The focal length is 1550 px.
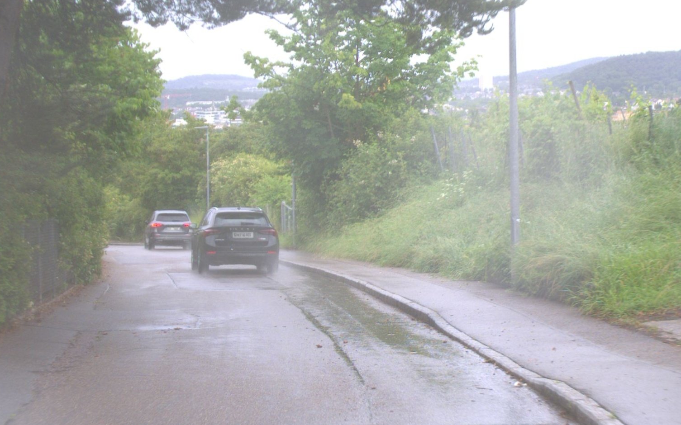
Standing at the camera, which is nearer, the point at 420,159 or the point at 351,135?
the point at 420,159

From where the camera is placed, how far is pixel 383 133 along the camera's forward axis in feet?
144

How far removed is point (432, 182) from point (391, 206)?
1535 millimetres

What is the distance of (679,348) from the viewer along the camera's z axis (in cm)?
1399

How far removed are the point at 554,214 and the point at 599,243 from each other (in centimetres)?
593

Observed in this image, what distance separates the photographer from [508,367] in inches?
539

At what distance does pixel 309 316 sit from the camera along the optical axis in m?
21.0

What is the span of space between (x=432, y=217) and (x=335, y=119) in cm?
1107

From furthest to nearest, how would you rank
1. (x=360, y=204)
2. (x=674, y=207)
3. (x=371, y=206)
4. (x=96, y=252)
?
(x=360, y=204), (x=371, y=206), (x=96, y=252), (x=674, y=207)

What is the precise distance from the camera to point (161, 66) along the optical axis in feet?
91.1

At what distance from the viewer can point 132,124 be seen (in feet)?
84.0

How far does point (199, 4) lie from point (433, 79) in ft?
82.1

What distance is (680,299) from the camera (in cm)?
1664

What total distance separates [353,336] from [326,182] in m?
28.4

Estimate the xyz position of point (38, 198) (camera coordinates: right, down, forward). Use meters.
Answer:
(-3.80, -0.18, 19.55)

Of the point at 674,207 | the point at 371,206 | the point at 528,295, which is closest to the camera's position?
the point at 674,207

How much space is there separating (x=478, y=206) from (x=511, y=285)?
12036mm

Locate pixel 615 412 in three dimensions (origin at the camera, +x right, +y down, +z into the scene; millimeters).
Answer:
(1702, 1231, 9591)

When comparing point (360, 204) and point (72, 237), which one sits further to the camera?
point (360, 204)

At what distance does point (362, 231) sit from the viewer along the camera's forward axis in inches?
1643

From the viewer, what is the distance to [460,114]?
42.9m

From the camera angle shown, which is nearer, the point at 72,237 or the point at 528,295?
the point at 528,295

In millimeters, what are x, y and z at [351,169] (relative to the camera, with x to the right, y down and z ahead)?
(314, -1225, 44674)
